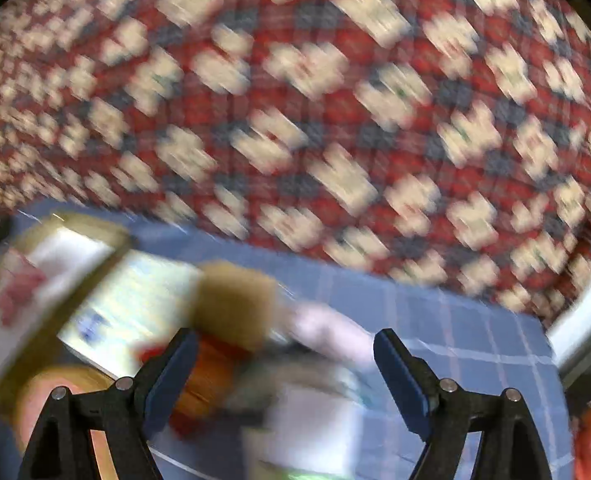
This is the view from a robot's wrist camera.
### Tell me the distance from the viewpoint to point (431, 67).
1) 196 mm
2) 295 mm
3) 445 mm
1)

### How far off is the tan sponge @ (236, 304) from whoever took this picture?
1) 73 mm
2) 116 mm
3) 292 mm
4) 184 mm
4)

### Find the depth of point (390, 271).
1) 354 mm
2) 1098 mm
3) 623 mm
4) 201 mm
1)

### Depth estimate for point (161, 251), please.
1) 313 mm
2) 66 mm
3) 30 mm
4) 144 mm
1)

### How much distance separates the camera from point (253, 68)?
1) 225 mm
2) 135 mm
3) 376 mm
1)

